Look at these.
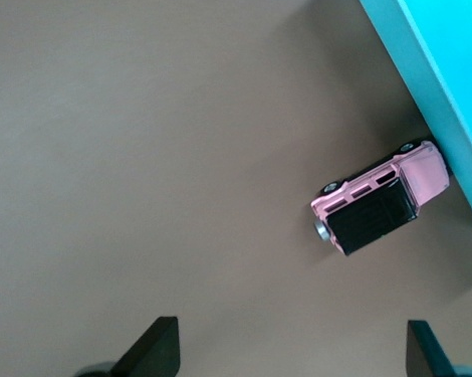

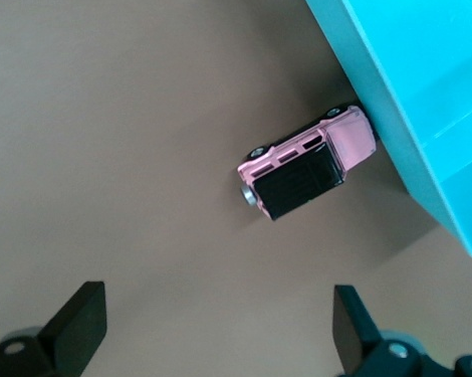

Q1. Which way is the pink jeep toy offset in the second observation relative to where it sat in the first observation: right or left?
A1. left

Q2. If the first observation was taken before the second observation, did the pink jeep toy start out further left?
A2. no

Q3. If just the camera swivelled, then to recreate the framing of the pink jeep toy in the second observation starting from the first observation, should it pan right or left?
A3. right

